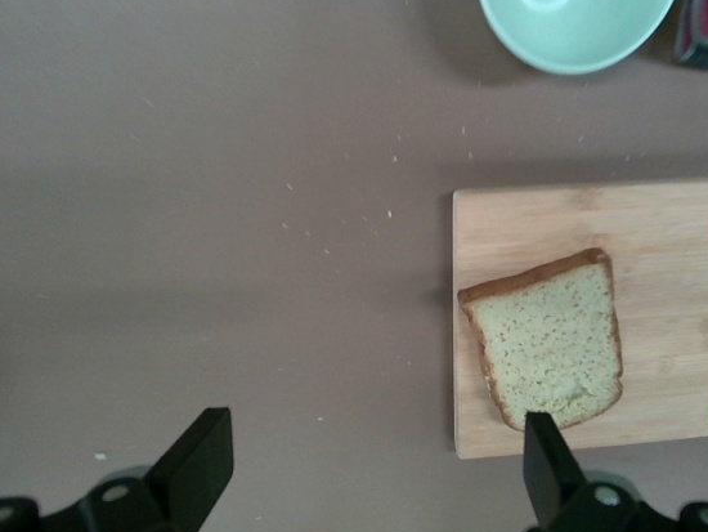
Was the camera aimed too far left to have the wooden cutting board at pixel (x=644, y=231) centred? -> yes
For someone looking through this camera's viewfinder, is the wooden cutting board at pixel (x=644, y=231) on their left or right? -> right
